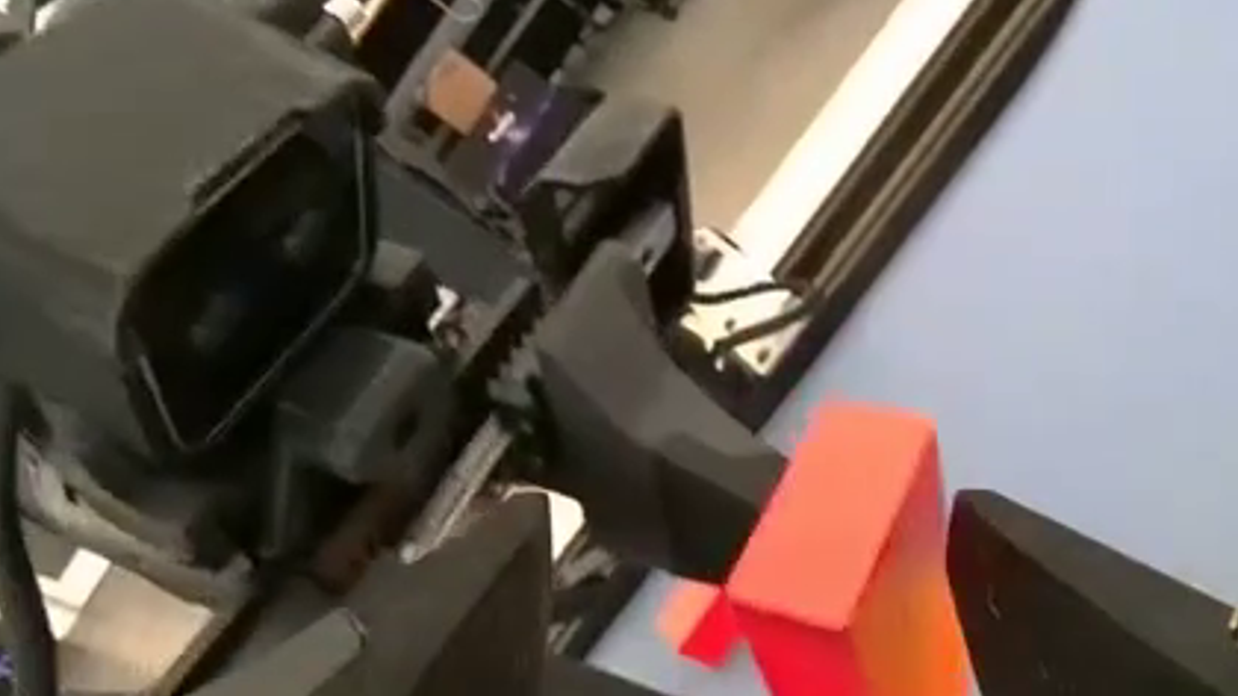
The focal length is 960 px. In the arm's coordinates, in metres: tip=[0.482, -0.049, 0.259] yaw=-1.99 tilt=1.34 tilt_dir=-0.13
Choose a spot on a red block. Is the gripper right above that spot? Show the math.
Red block: at (847, 579)
Spot straight below the gripper: (763, 536)
Offset right in the picture ≈ 0.008 m
Offset up in the picture ≈ -0.008 m
Picture right, in the arm's axes = (cos(yaw), sin(yaw)) = (cos(-1.99), sin(-1.99)) = (-0.407, -0.913)
Picture up, in the arm's axes = (-sin(yaw), cos(yaw)) = (0.913, -0.407)
Move = offset right × picture right + offset up × picture up = 0.008 × (-0.407, -0.913) + (-0.008) × (0.913, -0.407) = (-0.011, -0.004) m
Goal = tip + move = (0.482, -0.049) + (-0.011, -0.004) = (0.471, -0.053) m
Length of the move = √((-0.011)² + (-0.004)²) = 0.012 m
Lined up (within 0.02 m)? 0.012 < 0.02, so yes
